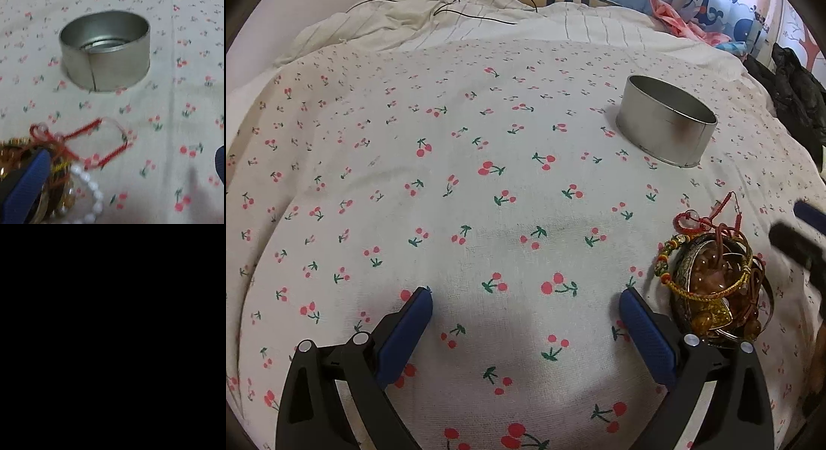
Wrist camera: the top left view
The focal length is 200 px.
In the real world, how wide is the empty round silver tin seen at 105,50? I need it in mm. about 91 mm
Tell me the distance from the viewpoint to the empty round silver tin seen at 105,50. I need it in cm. about 17.4 cm
